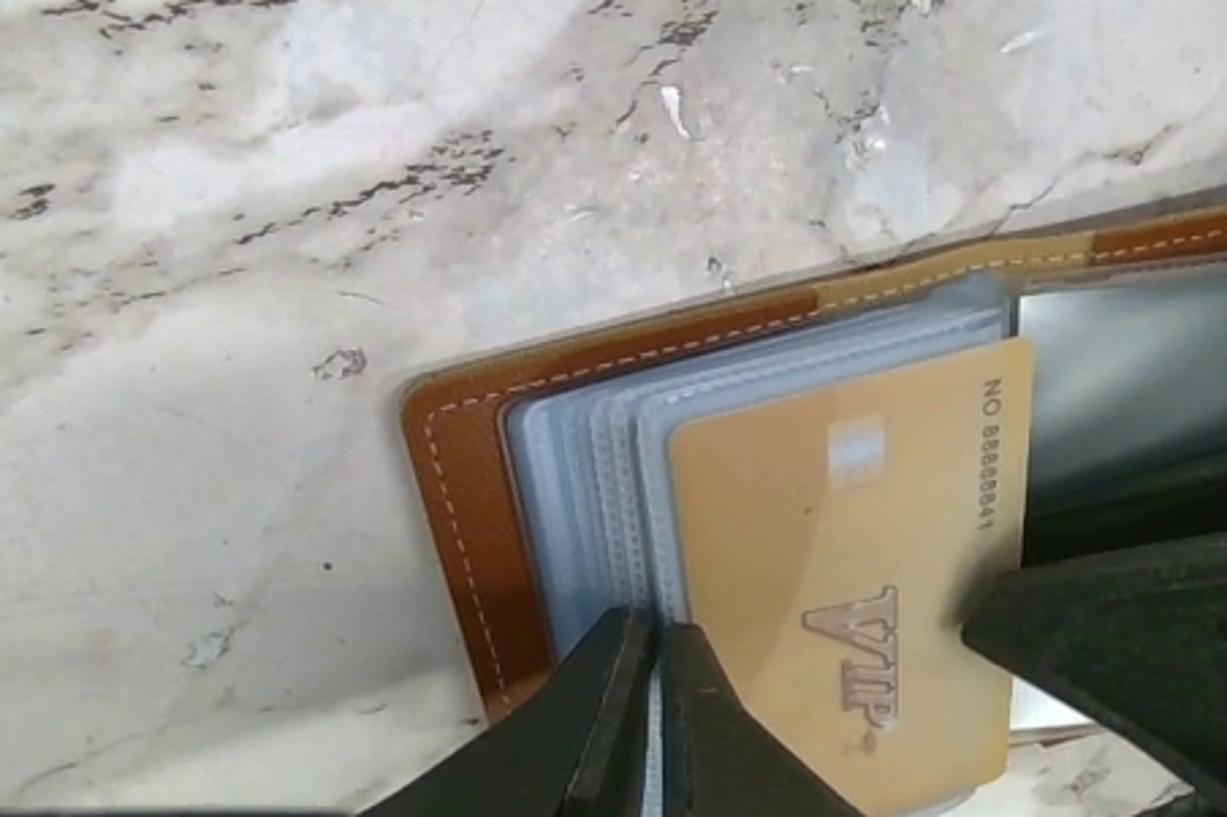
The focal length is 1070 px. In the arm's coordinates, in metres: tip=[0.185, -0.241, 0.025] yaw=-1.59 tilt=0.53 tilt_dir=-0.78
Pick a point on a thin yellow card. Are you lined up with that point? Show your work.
Thin yellow card: at (851, 508)
Spot straight below the gripper: (613, 596)
Error right in the picture ≈ 0.031 m
Error up in the picture ≈ 0.017 m
Picture right, in the arm's axes = (cos(yaw), sin(yaw)) = (cos(-1.59), sin(-1.59)) = (-0.019, -1.000)
Picture up, in the arm's axes = (-sin(yaw), cos(yaw)) = (1.000, -0.019)
Move = error right * picture right + error up * picture up = 0.031 * (-0.019, -1.000) + 0.017 * (1.000, -0.019) = (0.016, -0.031) m
Target = tip + move = (0.185, -0.241) + (0.016, -0.031) = (0.201, -0.272) m
Length of the move = sqrt(0.016^2 + (-0.031)^2) = 0.035 m
Lined up (within 0.02 m)? 0.035 >= 0.02, so no
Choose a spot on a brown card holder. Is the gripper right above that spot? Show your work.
Brown card holder: at (451, 408)
Spot straight below the gripper: (613, 596)
Error right in the picture ≈ -0.021 m
Error up in the picture ≈ 0.036 m
Picture right, in the arm's axes = (cos(yaw), sin(yaw)) = (cos(-1.59), sin(-1.59)) = (-0.019, -1.000)
Picture up, in the arm's axes = (-sin(yaw), cos(yaw)) = (1.000, -0.019)
Move = error right * picture right + error up * picture up = -0.021 * (-0.019, -1.000) + 0.036 * (1.000, -0.019) = (0.036, 0.020) m
Target = tip + move = (0.185, -0.241) + (0.036, 0.020) = (0.221, -0.221) m
Length of the move = sqrt(0.036^2 + 0.020^2) = 0.041 m
Lined up (within 0.02 m)? 0.041 >= 0.02, so no
